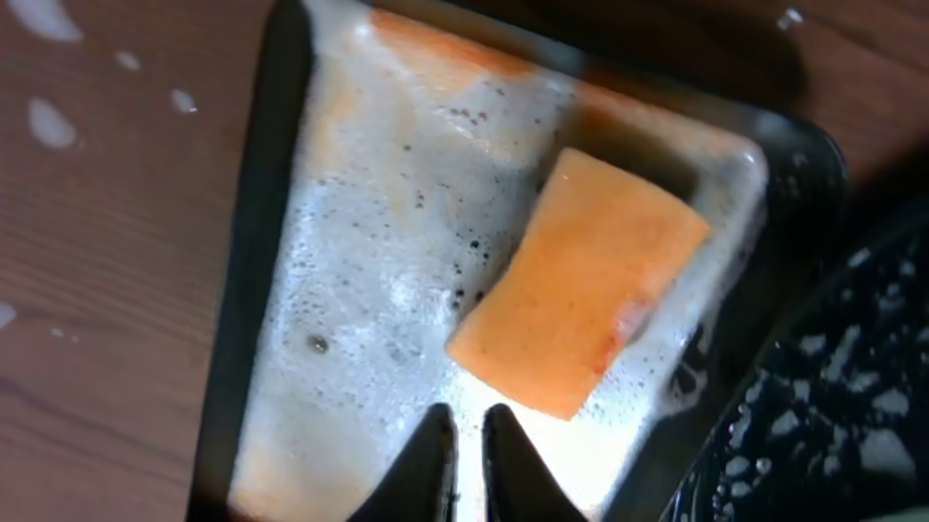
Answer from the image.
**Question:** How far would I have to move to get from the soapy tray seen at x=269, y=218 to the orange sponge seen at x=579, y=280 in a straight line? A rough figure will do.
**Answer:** About 0.13 m.

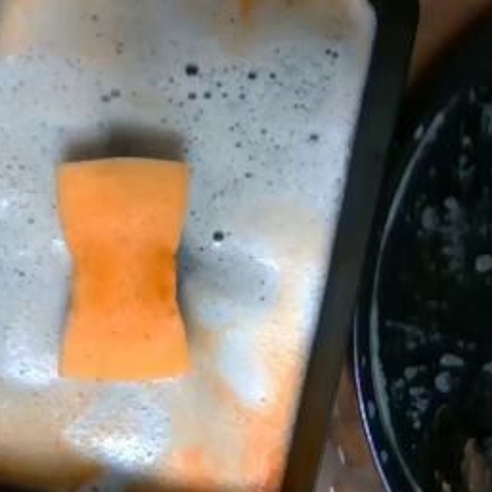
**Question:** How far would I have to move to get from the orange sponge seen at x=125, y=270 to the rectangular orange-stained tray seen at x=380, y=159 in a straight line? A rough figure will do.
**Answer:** About 0.13 m.

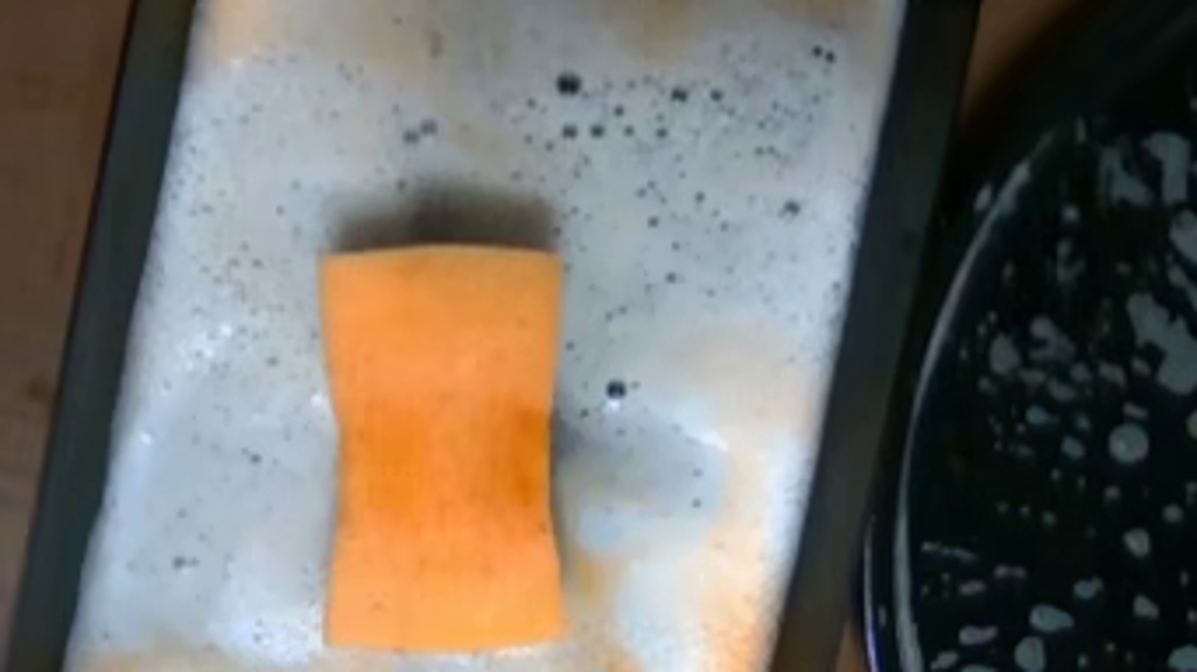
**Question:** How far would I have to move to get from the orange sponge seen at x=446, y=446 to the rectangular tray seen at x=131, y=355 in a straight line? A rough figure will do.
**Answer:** About 0.08 m.

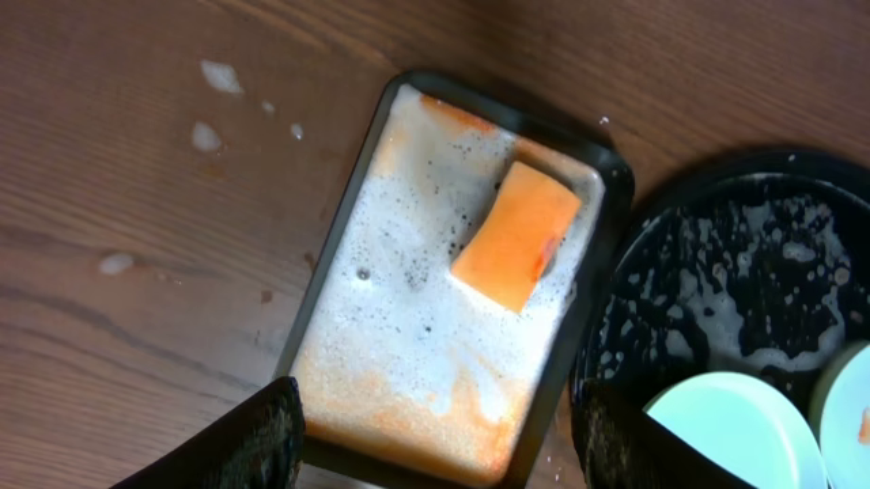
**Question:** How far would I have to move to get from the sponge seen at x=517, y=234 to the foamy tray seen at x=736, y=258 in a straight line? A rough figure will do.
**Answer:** About 0.19 m.

